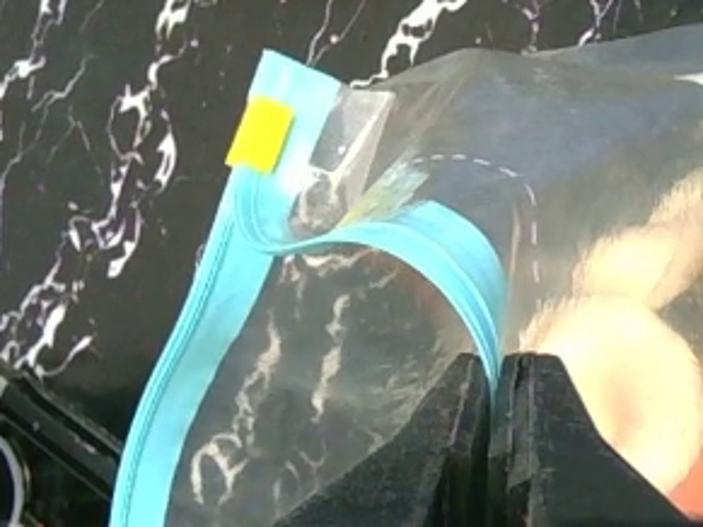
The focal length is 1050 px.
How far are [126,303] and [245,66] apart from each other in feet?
0.430

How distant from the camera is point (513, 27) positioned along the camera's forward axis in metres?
0.434

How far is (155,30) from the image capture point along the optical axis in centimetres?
54.8

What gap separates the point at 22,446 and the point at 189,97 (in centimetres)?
19.5

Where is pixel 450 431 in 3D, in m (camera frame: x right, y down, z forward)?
(0.011, 0.018, 0.114)

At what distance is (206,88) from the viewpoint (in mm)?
526

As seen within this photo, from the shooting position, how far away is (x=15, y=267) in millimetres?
592

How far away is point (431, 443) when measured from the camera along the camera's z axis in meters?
0.110

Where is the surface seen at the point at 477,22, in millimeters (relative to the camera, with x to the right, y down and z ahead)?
(54, -102, 444)

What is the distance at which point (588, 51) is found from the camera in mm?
403

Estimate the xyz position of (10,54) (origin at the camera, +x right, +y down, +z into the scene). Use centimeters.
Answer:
(-17.8, -11.3, 60.5)

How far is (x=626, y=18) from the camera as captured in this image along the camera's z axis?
40.5 cm

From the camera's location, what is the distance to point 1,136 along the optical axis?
0.606 meters

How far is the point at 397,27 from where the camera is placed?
0.466 meters
